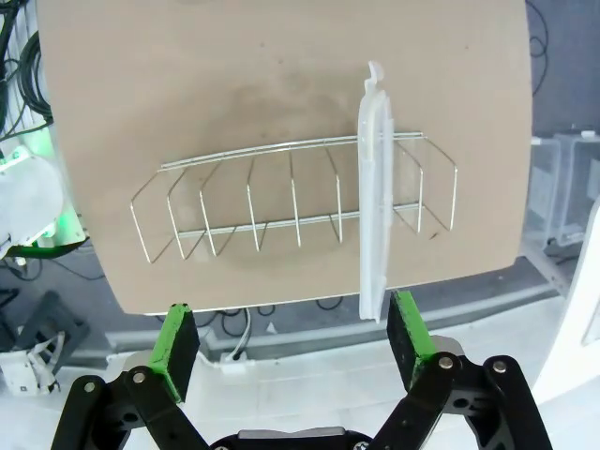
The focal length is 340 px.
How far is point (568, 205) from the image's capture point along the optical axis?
1.266 metres

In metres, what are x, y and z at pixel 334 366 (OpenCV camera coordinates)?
(0.162, 0.632, 1.525)

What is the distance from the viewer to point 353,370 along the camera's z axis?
4.859 ft

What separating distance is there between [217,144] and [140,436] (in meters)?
1.387

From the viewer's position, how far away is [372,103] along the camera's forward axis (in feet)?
0.694

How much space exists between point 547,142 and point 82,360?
8.933 feet

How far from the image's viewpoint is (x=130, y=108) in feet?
1.104

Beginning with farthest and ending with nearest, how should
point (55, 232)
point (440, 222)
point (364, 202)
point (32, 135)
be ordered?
point (55, 232) → point (32, 135) → point (440, 222) → point (364, 202)

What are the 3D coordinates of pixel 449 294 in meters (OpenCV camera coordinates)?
(0.742, 0.312, 1.571)

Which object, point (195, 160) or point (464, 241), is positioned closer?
point (195, 160)

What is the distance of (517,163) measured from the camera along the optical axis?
14.70 inches

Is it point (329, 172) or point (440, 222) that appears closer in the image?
point (329, 172)

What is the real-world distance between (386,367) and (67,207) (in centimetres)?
141.2

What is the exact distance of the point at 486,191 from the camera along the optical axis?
0.391m

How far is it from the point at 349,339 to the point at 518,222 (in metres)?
1.347

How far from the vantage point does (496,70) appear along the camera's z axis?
1.057 ft

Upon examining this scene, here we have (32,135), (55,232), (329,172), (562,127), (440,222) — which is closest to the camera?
(329,172)

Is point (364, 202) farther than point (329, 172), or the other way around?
point (329, 172)

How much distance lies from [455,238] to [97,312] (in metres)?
1.767

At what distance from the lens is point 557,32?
3.151 feet

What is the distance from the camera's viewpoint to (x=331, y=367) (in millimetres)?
1521

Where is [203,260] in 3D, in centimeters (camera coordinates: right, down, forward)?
(-12.2, 3.6, 42.4)

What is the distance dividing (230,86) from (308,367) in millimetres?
1456
